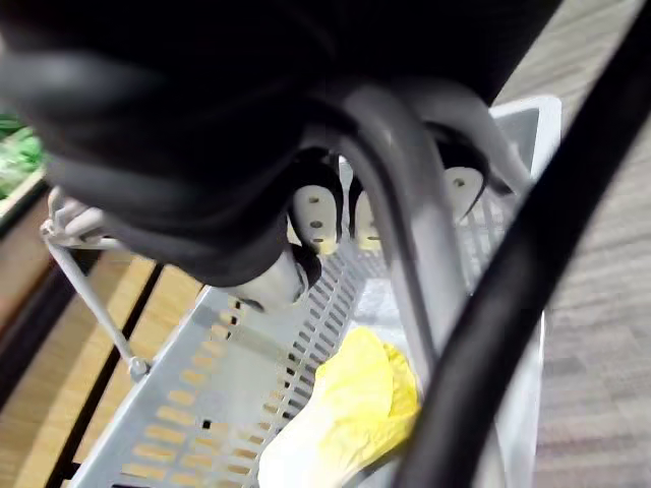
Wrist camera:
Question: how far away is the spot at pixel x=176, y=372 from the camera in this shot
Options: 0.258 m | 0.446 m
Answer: 0.258 m

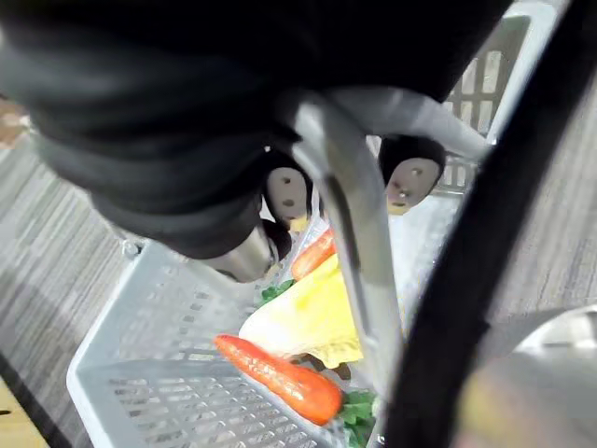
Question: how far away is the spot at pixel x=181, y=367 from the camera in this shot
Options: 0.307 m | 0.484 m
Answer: 0.307 m

